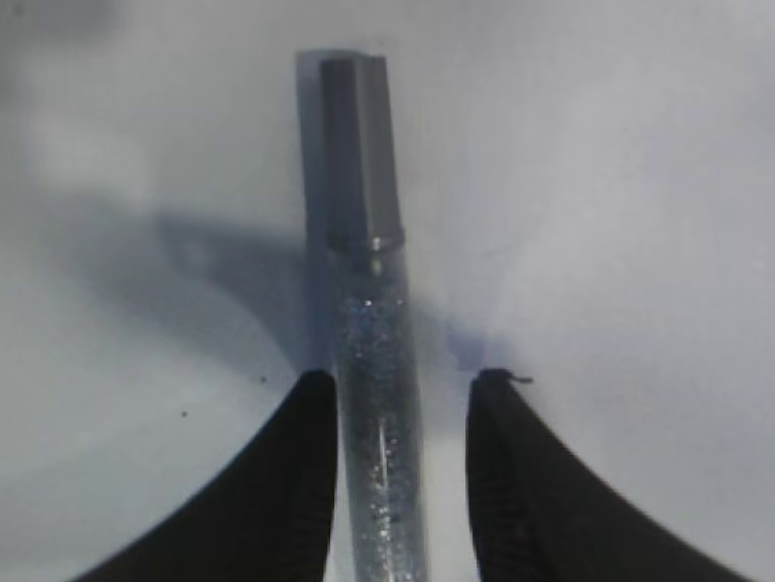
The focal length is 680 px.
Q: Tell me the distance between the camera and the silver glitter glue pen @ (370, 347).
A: 4.8 inches
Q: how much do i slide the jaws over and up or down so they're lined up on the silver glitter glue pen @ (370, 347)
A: left: 0.2 inches; up: 0.4 inches
